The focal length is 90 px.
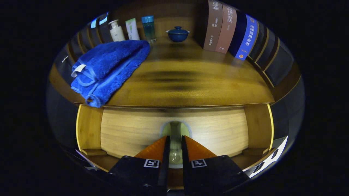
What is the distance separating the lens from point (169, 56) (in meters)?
0.18

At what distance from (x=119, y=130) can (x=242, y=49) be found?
1.463 ft

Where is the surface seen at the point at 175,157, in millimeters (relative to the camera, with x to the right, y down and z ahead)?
(-2, 123, 141)

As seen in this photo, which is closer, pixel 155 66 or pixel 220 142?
pixel 155 66

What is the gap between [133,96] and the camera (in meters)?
0.13

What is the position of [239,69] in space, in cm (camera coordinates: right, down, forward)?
(16.2, -9.5, 17.0)

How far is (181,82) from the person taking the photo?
14.6 cm

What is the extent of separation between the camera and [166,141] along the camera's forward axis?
0.12 metres

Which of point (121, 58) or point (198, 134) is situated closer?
point (121, 58)

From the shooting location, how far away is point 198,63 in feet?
0.56

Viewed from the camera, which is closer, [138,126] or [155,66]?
[155,66]

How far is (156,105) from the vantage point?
126mm

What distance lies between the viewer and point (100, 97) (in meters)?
0.10

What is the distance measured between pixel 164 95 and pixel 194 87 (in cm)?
5.0

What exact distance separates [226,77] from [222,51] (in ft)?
0.42

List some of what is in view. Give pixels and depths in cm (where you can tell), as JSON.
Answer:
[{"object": "wooden countertop", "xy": [190, 84], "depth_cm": 14.4}, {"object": "blue lidded bowl", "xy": [178, 34]}, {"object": "drawer", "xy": [125, 133], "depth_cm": 20.4}, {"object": "white bottle", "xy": [116, 31]}, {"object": "folded blue towel", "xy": [109, 65], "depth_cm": 10.5}, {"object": "teal bottle", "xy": [149, 28]}]

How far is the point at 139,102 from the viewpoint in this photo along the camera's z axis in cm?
12.9

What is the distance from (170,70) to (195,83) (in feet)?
0.18
